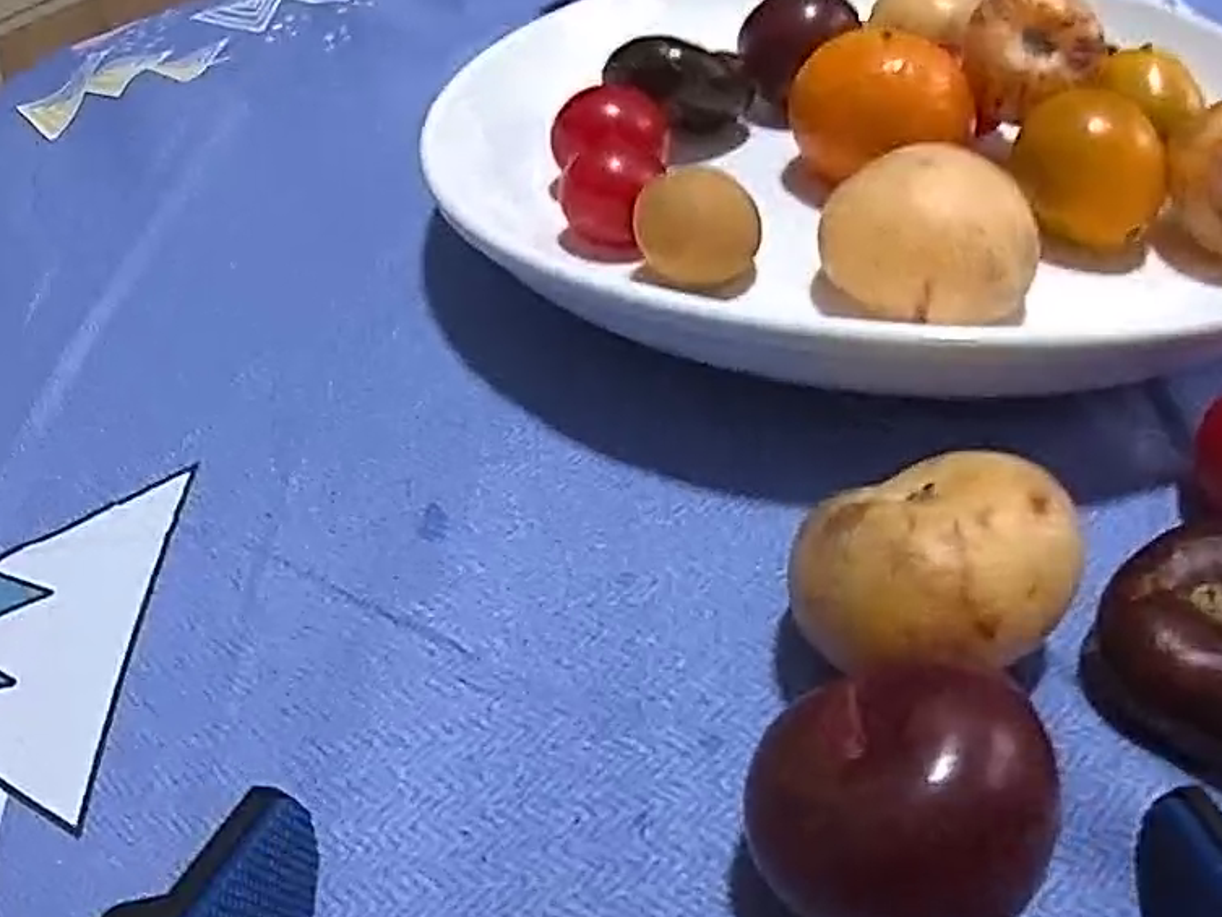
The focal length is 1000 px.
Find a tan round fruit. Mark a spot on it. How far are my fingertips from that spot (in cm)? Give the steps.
Where the fingertips would meet: pixel (718, 781), depth ≈ 13.1 cm
Tan round fruit: pixel (930, 231), depth ≈ 18.9 cm
Ahead = object depth - fingertip depth = 18.9 - 13.1 = 5.8 cm
Right of the fingertips ≈ 4.2 cm
Down from the fingertips ≈ -9.2 cm
Distance = sqrt(ahead^2 + right^2 + down^2) = sqrt(5.8^2 + 4.2^2 + (-9.2)^2) = 11.7 cm
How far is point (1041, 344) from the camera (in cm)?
15.6
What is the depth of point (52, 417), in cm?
22.7
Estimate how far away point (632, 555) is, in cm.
18.0
